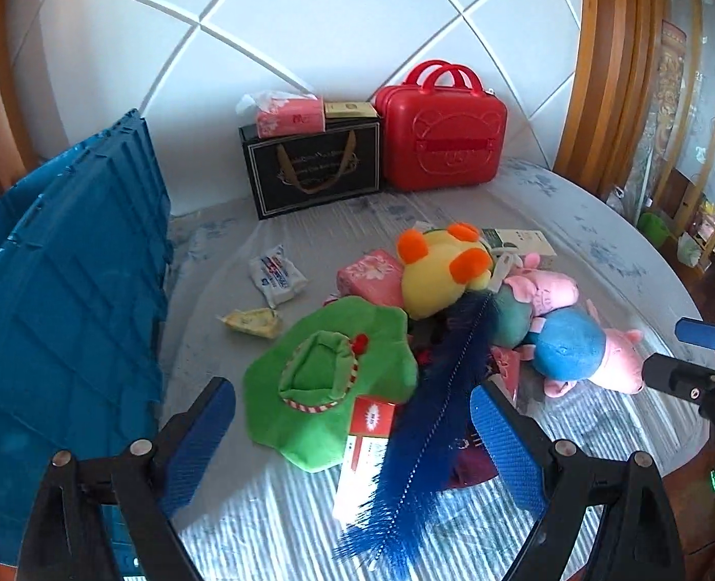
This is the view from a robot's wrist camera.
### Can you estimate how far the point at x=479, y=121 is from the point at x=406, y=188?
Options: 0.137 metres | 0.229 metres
0.229 metres

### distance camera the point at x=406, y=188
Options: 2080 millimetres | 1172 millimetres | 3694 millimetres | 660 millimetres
660 millimetres

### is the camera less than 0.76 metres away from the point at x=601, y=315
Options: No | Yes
Yes

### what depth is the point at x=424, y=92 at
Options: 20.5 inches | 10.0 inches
20.5 inches

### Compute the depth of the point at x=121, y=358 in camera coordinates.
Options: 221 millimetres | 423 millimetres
221 millimetres

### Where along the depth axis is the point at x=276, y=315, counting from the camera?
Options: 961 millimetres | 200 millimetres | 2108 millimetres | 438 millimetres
438 millimetres

